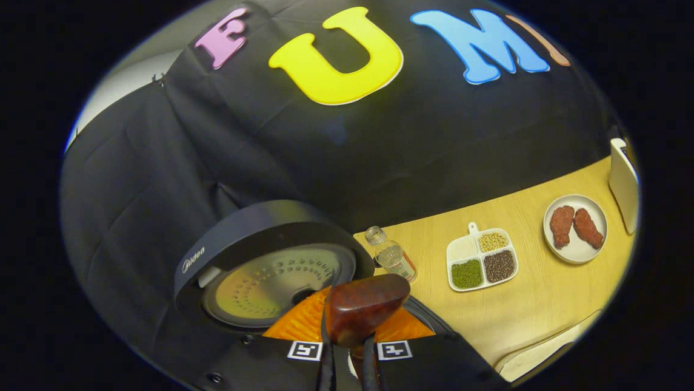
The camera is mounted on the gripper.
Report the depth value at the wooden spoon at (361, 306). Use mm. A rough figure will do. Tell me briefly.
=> I'd say 62 millimetres.
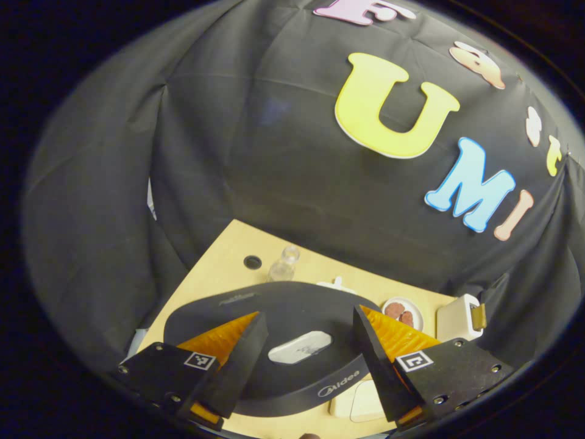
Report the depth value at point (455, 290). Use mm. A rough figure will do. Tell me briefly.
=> I'd say 713 millimetres.
